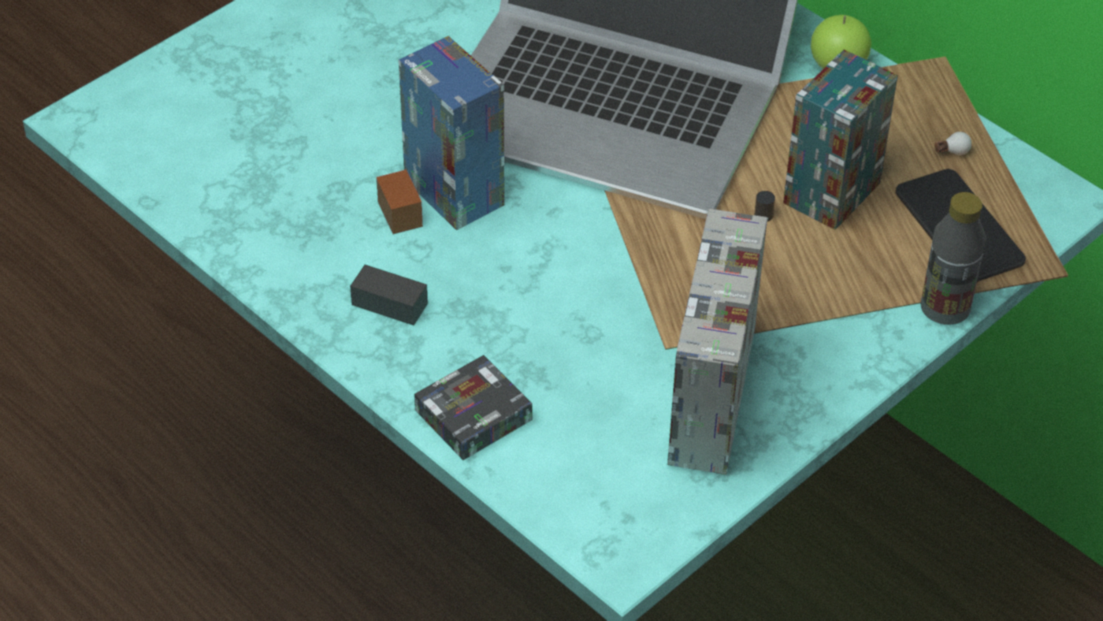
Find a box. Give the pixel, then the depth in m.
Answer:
(839, 139), 2.275 m

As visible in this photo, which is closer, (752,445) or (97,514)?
(752,445)

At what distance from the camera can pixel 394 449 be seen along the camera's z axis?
3279 millimetres

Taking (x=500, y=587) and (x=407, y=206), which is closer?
(x=407, y=206)

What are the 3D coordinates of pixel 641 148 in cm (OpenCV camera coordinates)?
(9.7, -17.4, 242.6)

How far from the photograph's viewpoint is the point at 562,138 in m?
2.436

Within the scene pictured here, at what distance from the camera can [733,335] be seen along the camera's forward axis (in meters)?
2.048

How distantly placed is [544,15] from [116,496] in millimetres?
1074

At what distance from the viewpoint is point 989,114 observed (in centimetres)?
283.7

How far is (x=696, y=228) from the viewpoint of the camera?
236.2cm

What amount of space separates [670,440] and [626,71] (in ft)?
1.809

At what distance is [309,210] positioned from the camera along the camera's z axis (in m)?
2.377

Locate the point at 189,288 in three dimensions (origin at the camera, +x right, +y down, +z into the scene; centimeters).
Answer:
(-55.9, -3.3, 349.2)

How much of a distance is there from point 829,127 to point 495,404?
1.461ft

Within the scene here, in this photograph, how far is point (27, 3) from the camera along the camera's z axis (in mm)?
3952

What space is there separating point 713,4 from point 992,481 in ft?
3.428

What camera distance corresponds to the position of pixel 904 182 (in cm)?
240.1

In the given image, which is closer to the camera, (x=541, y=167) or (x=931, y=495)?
(x=541, y=167)
